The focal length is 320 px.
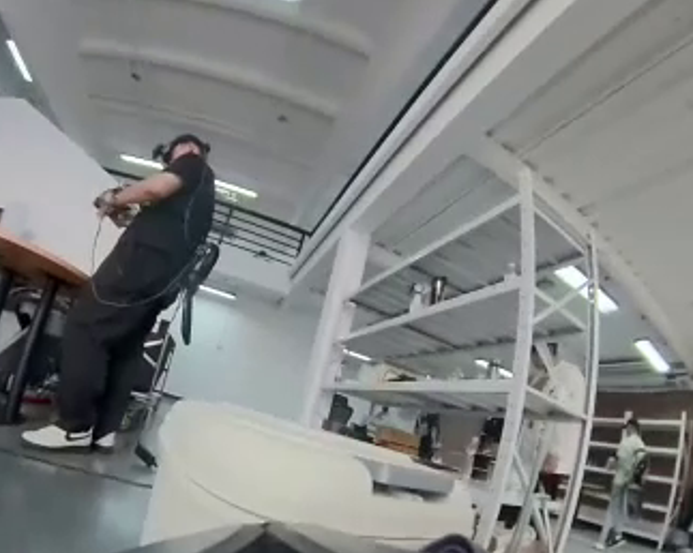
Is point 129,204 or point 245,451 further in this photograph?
point 129,204

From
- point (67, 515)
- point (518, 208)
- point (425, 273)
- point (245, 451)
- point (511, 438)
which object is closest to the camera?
point (245, 451)

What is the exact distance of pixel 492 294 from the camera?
1.483 metres

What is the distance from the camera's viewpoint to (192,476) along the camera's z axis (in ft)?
0.420

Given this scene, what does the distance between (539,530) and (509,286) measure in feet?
3.348

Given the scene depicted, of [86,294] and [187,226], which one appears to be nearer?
[86,294]

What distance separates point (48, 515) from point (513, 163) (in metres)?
3.287

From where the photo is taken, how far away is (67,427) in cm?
88.9

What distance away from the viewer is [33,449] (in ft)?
2.336

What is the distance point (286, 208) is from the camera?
8.539m

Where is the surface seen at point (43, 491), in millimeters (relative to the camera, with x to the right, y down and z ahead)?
(-811, 556, 495)

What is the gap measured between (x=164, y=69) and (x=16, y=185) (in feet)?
12.377

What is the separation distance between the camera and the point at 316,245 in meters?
4.591

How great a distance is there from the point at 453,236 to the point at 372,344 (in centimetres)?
119.4

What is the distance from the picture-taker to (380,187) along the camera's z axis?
9.916 ft

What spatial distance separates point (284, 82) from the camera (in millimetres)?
5706

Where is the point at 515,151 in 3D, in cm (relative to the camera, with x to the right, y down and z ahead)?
(132.7, -100.3, 255.5)

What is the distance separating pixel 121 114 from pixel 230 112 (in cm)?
256.7

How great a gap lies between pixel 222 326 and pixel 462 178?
462.7 centimetres

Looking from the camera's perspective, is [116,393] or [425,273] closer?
[116,393]

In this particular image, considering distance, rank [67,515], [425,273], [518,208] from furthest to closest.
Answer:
[425,273]
[518,208]
[67,515]

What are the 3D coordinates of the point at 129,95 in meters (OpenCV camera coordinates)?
(-4.156, -4.099, 5.696)

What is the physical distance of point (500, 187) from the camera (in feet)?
9.599
